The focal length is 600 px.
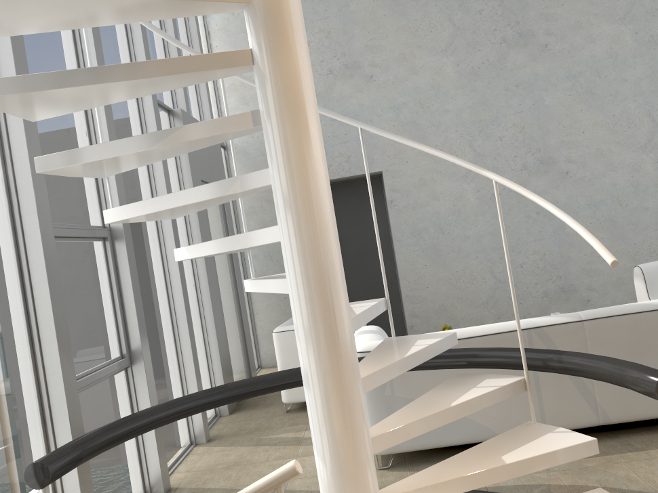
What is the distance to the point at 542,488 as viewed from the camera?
2871 mm

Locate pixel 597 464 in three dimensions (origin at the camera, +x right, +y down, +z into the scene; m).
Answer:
(1.35, 1.10, 3.04)

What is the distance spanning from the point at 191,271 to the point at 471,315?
3465 mm

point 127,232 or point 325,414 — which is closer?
point 325,414

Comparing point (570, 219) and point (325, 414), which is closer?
point (325, 414)

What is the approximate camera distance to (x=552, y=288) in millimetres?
6981

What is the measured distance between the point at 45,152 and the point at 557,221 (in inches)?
224

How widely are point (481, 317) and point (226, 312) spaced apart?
304 centimetres

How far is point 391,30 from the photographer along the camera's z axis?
23.2 feet

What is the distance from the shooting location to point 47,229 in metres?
2.72

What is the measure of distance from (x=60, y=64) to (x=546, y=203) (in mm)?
2682

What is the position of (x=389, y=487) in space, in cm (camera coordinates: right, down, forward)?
(22, 87, 218)

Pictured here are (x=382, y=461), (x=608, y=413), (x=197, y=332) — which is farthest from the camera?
(x=197, y=332)

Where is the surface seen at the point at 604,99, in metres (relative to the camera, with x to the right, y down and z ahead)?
(3.17, -1.70, 6.93)

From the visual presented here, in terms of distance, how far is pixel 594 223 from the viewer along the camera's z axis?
6946 mm

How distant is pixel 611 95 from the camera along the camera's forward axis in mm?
6924

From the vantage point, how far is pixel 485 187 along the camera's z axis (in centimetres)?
702

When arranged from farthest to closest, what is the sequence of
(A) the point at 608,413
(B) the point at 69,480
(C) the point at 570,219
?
(A) the point at 608,413, (B) the point at 69,480, (C) the point at 570,219

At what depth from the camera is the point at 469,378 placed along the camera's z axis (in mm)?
2747

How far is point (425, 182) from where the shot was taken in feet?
23.2

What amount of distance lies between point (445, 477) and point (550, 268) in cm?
528

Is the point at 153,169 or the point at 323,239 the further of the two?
the point at 153,169

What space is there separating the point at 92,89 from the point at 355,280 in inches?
223
